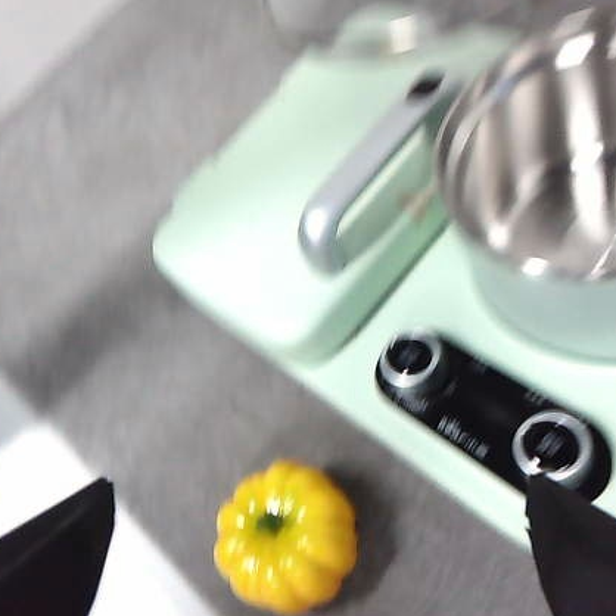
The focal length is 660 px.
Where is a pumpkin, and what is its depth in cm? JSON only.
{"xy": [283, 535], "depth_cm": 35.9}
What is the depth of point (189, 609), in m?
0.415
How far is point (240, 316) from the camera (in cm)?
39.8
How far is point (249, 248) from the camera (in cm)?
41.3
